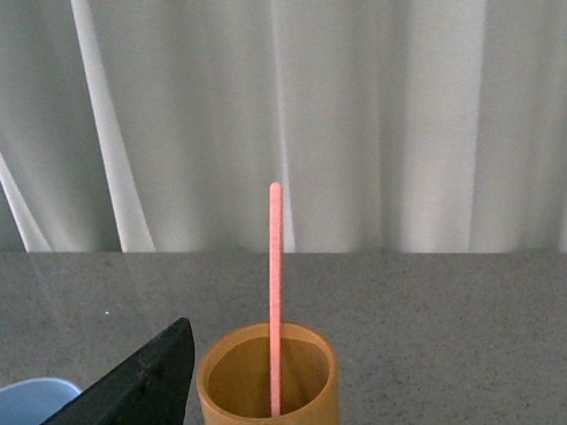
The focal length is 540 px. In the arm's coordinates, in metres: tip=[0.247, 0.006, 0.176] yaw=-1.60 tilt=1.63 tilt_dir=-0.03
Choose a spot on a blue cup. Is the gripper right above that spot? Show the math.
Blue cup: pixel (11, 412)
Where the gripper would land: below the picture
Gap right in the picture: about -0.232 m
Gap up in the picture: about 0.158 m
Picture right, in the arm's axes = (cos(yaw), sin(yaw)) = (cos(-1.60), sin(-1.60)) = (-0.029, -1.000)
Picture up, in the arm's axes = (-sin(yaw), cos(yaw)) = (1.000, -0.029)
Move = gap right * picture right + gap up * picture up = -0.232 * (-0.029, -1.000) + 0.158 * (1.000, -0.029) = (0.165, 0.227) m
New position = tip + move = (0.247, 0.006) + (0.165, 0.227) = (0.412, 0.233) m
Distance to move = sqrt(0.165^2 + 0.227^2) = 0.281 m
Lined up (within 0.02 m)? 0.281 >= 0.02, so no
